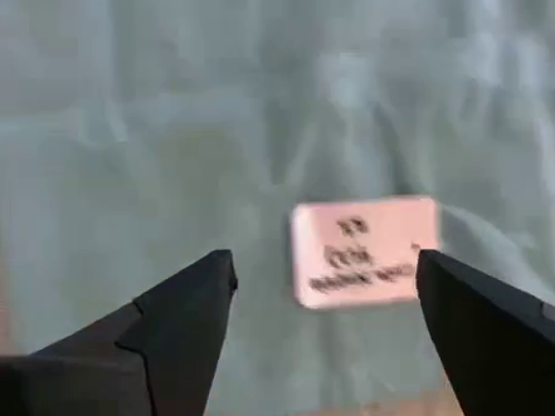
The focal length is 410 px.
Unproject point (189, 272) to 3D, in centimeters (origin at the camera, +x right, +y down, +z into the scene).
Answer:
(-1.9, 1.4, 9.0)

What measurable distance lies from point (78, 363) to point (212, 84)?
0.383ft

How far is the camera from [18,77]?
0.14 m

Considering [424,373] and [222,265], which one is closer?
[222,265]

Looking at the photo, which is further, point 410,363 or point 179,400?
point 410,363

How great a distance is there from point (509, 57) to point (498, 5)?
0.02m

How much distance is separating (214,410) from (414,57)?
0.15 metres

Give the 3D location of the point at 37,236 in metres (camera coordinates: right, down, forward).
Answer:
(-0.086, 0.010, 0.151)

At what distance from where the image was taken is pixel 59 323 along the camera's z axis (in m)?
0.15

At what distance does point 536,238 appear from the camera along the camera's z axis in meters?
0.14

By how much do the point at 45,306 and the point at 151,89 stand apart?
0.09 metres

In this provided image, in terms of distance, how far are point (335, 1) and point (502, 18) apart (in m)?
0.06

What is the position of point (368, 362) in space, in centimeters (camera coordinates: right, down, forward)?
(3.4, 5.8, 15.2)

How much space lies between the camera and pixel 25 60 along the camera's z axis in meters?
0.14

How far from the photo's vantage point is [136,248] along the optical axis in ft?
0.50

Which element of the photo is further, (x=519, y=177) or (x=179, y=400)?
(x=519, y=177)

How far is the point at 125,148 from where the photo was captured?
0.486 feet

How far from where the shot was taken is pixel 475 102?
0.453 feet

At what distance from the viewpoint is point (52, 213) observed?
150mm

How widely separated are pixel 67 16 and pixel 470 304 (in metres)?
0.15

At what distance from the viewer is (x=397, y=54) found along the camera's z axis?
13.9 centimetres
